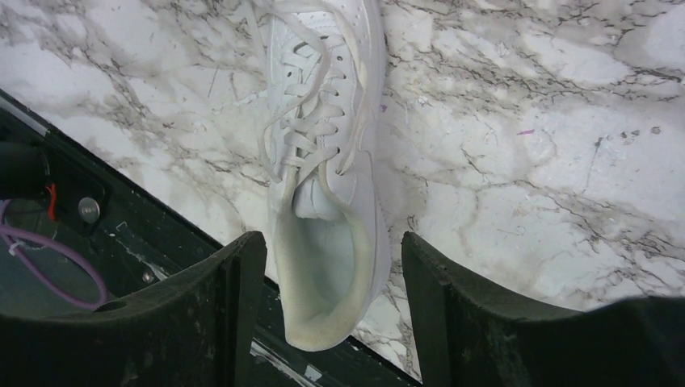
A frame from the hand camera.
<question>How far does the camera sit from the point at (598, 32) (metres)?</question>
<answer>0.248 m</answer>
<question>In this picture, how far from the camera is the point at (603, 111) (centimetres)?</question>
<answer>25.3 cm</answer>
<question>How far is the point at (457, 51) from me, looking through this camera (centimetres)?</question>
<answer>27.4 cm</answer>
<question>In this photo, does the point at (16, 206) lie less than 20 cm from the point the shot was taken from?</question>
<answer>no</answer>
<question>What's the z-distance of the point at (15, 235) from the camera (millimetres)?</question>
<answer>428 mm</answer>
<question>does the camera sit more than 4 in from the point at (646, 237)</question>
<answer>yes</answer>
